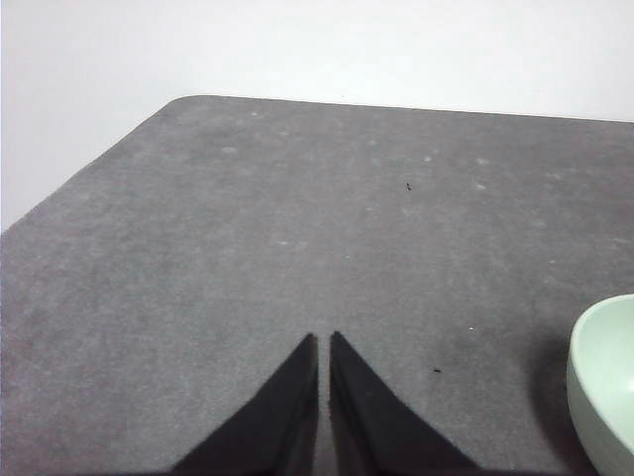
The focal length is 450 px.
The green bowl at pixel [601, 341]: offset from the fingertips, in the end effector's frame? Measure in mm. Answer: In the end effector's own frame, reaching the green bowl at pixel [601, 341] takes a move of 148mm right, 66mm down and 103mm forward.
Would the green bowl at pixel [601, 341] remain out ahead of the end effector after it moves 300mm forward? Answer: no
